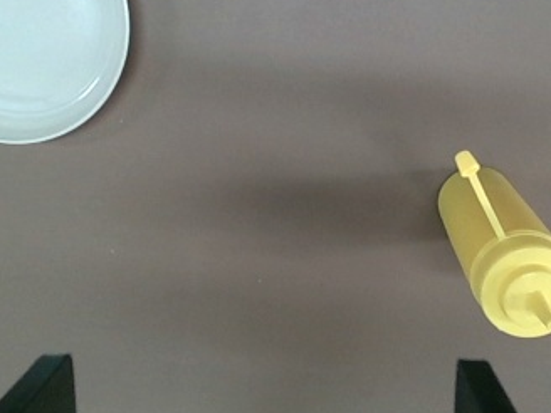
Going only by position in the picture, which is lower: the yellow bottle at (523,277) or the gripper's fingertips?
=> The gripper's fingertips.
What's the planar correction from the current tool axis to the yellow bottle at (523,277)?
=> Right by 138 mm and down by 49 mm.
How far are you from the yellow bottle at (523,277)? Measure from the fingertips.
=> Around 261 mm.
